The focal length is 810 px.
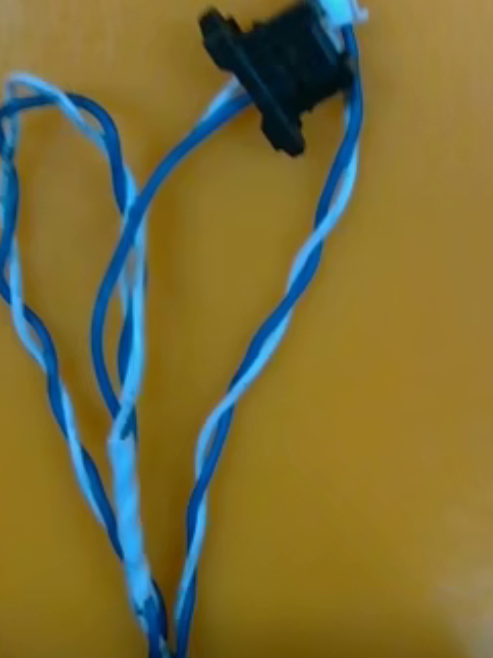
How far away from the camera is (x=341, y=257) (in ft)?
0.281

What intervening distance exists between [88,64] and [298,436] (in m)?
0.046

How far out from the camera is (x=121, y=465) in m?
0.084

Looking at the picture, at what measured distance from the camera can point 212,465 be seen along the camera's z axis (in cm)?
9.0

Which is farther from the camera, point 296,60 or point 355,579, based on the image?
point 355,579

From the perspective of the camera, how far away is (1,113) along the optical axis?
0.260ft

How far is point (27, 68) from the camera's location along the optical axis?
0.263 feet

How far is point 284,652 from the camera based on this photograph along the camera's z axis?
0.100 metres

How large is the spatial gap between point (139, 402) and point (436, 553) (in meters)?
0.040

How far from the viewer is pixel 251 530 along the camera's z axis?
9.5 cm

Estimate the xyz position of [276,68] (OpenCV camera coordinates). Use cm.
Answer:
(0.3, -2.4, 7.4)

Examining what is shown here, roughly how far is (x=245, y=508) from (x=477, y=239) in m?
0.040

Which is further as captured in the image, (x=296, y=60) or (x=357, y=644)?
(x=357, y=644)

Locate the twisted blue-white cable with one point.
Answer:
(159,630)

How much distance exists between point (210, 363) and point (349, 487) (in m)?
0.022

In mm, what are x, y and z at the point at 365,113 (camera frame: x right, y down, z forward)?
(12, -22, 81)

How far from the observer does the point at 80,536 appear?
0.095 meters
